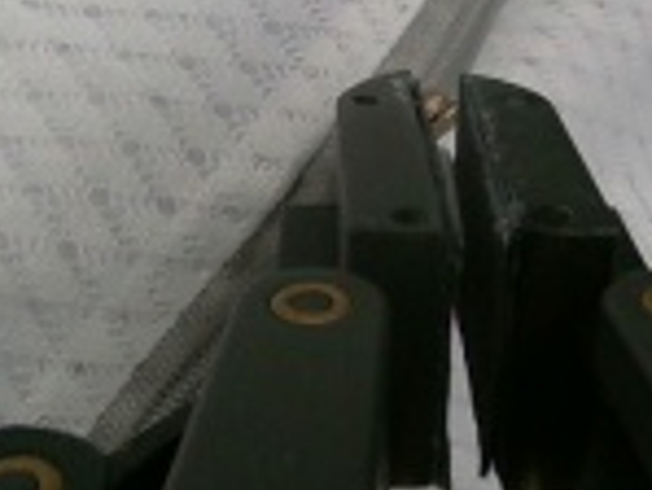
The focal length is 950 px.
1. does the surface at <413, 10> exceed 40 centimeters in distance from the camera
nope
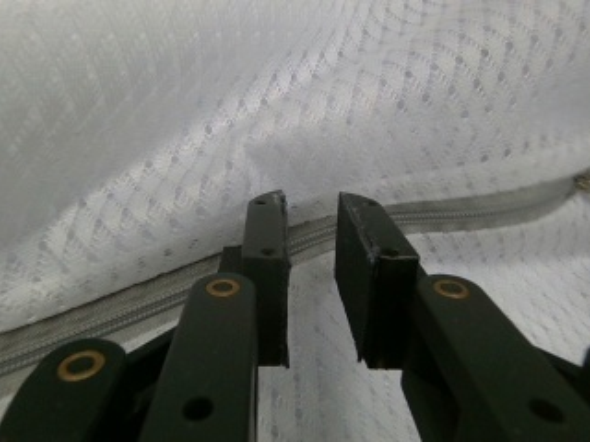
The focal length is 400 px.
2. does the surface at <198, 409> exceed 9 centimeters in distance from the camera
nope
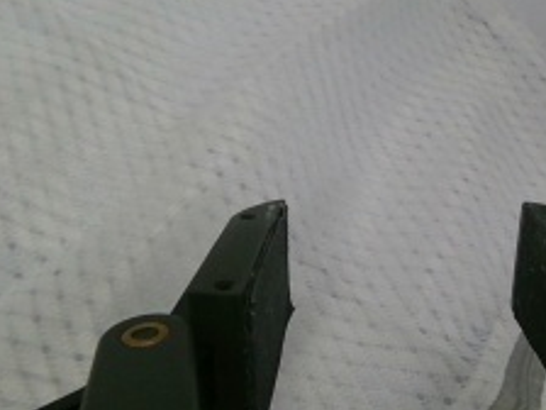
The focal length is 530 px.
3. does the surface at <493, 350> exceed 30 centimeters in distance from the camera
nope
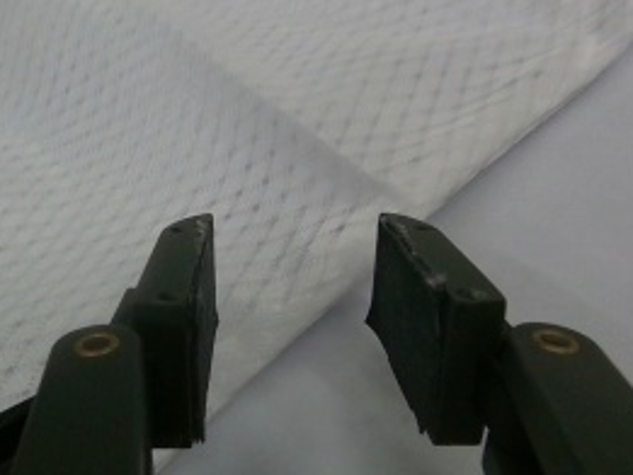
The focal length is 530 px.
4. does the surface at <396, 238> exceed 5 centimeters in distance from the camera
yep
